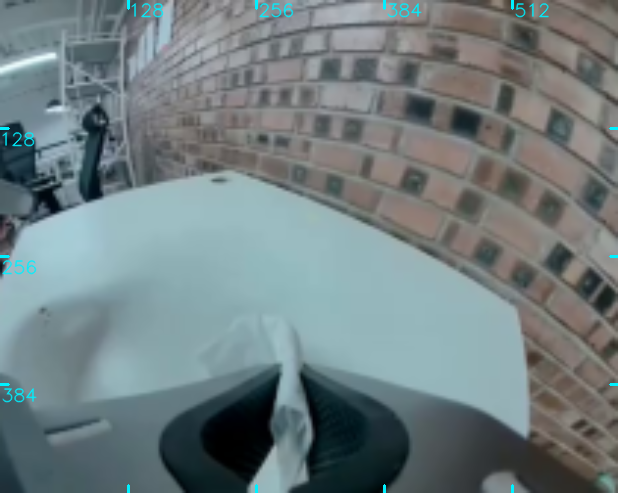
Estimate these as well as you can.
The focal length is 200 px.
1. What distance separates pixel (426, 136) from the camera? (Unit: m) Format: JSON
{"value_m": 0.294}
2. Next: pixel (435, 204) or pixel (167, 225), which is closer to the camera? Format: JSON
{"value": "pixel (167, 225)"}
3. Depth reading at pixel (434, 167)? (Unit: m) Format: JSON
{"value_m": 0.304}
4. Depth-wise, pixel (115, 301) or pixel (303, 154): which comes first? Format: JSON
{"value": "pixel (115, 301)"}
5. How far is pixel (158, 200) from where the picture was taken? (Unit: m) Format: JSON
{"value_m": 0.351}
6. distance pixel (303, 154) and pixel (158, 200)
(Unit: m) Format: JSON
{"value_m": 0.338}
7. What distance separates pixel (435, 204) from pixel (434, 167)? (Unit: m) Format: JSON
{"value_m": 0.063}
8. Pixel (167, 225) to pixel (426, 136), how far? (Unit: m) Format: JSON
{"value_m": 0.447}
